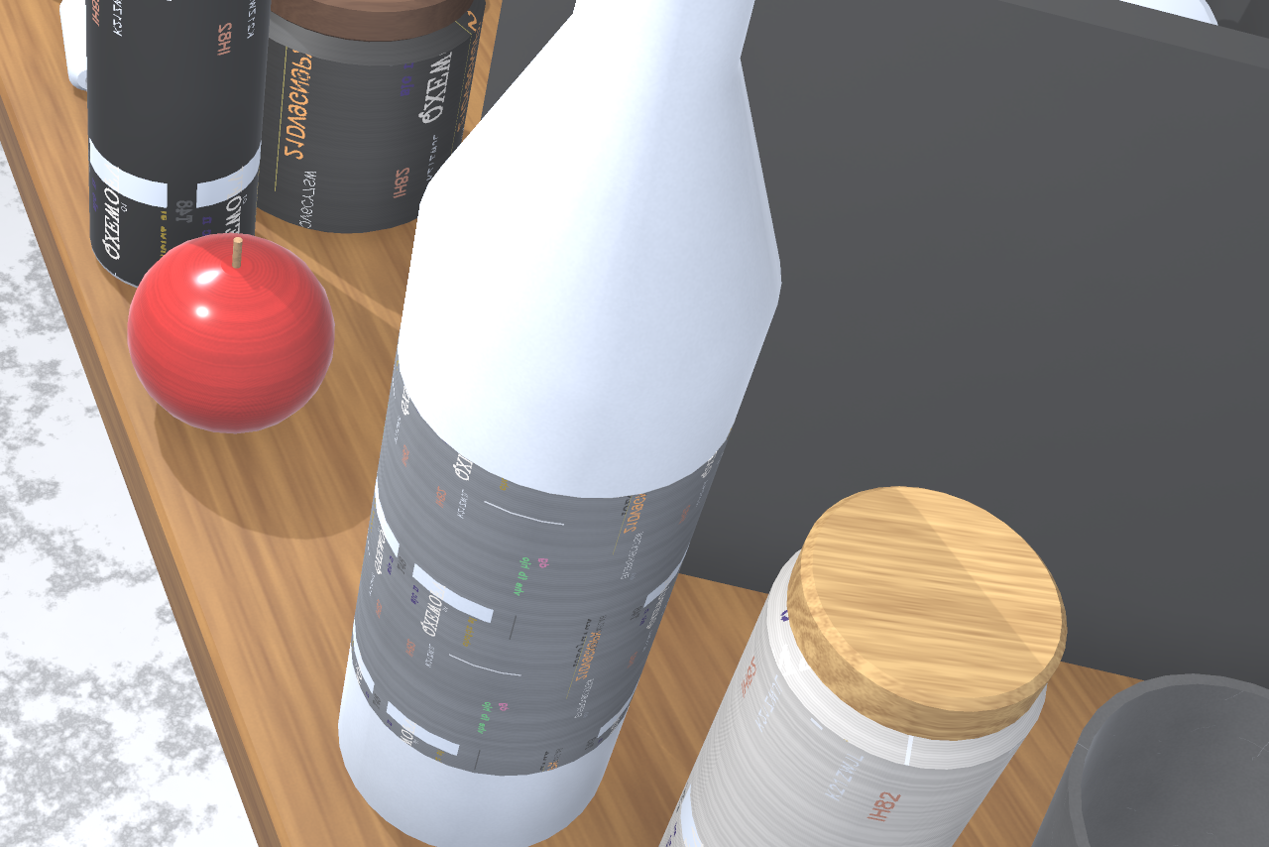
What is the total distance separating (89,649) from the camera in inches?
60.69

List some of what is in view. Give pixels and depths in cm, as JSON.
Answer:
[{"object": "jar", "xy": [879, 681], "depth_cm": 36.3}]

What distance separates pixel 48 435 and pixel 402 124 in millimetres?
1198

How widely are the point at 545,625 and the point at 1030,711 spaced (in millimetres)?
108

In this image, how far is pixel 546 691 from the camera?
42.3 centimetres

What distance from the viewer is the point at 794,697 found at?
380 mm

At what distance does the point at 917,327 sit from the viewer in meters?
0.47

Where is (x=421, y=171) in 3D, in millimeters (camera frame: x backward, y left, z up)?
(-613, 73, 86)

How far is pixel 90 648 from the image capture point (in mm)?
1542

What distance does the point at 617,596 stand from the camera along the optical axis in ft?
1.32

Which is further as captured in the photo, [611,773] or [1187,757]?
[611,773]

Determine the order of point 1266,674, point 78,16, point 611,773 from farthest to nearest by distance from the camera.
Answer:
point 78,16, point 1266,674, point 611,773

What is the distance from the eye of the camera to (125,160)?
54.6 cm

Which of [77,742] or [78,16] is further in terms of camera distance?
[77,742]

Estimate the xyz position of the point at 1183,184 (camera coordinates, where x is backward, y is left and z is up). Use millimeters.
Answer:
(-428, -131, 57)

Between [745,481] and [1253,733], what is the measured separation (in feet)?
0.51

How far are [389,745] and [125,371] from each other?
0.18 metres

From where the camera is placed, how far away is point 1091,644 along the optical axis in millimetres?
556
